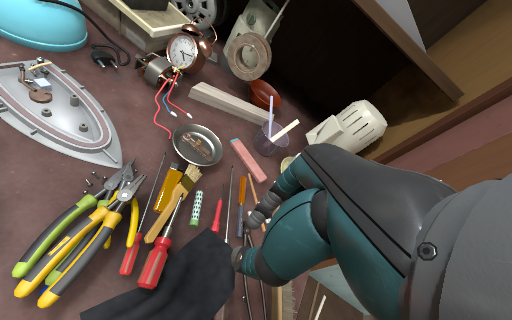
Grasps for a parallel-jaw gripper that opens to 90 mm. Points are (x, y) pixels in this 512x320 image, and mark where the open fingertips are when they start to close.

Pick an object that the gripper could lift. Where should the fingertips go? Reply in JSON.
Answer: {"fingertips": [[76, 217], [123, 247]]}

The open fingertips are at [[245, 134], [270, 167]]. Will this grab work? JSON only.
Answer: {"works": false, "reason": "slips"}

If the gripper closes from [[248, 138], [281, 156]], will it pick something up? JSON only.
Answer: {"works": true}

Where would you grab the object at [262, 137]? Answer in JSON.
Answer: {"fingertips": [[250, 129], [274, 160]]}

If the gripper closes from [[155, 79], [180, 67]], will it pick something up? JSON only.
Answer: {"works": false, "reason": "finger_hits_object"}

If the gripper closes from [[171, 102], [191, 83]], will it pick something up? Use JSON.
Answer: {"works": false, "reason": "misses"}

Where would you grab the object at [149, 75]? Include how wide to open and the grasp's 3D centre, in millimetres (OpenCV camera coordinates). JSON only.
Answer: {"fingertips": [[130, 68], [180, 89]], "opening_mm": 90, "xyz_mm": [-190, -154, 400]}

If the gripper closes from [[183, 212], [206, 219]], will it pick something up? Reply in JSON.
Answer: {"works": true}

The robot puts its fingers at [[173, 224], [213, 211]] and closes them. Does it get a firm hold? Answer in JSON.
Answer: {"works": false, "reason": "blocked"}

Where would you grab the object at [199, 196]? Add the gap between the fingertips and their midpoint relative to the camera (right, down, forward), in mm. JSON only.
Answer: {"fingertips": [[189, 236], [199, 185]], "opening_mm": 83, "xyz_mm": [-92, 73, 315]}

